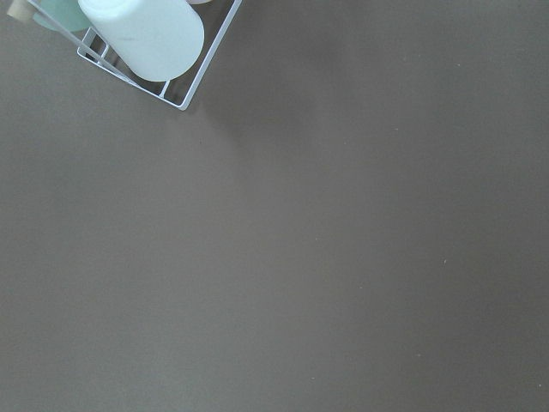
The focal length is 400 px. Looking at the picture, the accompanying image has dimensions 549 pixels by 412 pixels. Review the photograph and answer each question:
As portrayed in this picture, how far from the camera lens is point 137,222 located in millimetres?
432

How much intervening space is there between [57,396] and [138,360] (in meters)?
0.101

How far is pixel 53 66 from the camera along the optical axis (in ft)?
1.437

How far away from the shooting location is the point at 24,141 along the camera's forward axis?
0.440 m

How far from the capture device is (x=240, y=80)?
0.425 meters

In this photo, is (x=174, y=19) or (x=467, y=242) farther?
(x=467, y=242)

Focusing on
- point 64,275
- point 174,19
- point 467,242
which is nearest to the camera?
point 174,19

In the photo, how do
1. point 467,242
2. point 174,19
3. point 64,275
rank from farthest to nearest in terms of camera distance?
point 64,275, point 467,242, point 174,19

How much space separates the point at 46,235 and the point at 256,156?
0.247 meters

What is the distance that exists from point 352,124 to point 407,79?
0.239ft

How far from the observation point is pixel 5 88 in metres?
0.442

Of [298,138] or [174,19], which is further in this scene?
[298,138]

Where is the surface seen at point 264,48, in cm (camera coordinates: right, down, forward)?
(-1.1, -16.9, 42.3)

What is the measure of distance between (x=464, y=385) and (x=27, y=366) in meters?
0.470

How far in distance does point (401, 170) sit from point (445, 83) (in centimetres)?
9.9

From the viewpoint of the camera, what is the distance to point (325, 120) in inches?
16.47

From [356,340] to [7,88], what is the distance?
46.9 centimetres

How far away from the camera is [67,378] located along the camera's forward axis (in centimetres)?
43.6

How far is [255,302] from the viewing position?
42.3 centimetres

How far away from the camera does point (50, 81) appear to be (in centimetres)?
43.8

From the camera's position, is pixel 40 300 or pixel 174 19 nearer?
pixel 174 19

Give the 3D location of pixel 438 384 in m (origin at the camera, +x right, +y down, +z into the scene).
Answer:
(0.169, 0.182, 0.410)

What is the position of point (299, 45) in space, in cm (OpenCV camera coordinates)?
(2.6, -17.2, 42.0)
